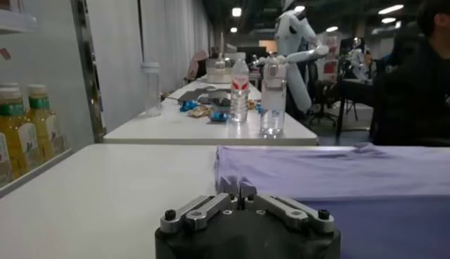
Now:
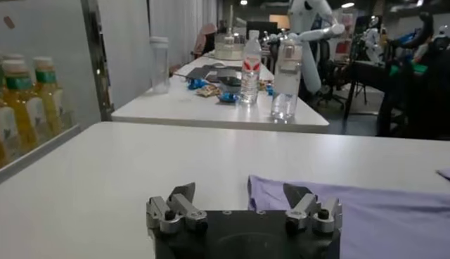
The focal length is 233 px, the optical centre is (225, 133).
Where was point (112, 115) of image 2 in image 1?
[104, 137]
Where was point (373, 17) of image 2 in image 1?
[355, 39]
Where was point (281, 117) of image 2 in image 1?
[270, 132]
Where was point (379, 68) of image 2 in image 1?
[366, 85]
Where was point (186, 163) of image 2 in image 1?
[176, 179]
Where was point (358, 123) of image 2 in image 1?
[351, 139]
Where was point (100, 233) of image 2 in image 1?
[88, 248]
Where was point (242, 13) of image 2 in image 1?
[233, 40]
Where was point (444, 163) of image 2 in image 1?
[427, 167]
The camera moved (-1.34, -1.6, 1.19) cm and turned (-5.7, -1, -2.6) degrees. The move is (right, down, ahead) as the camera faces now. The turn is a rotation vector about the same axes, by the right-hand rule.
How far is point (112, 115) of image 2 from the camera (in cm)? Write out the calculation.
Same point in image 1: (104, 137)
Lens distortion: small
Without the rotation = (104, 137) rotated by (5.7, 1, 2.6) degrees = (109, 108)
Disparity in y = 108 - 115 = -7 px, too small to triangulate
Depth ≈ 60.2 cm
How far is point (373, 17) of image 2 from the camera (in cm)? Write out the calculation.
Same point in image 1: (355, 39)
Lens distortion: small
Without the rotation = (355, 39) rotated by (5.7, 1, 2.6) degrees = (371, 16)
Disparity in x = 371 - 373 = -2 px, too small to triangulate
Depth ≈ 537.5 cm
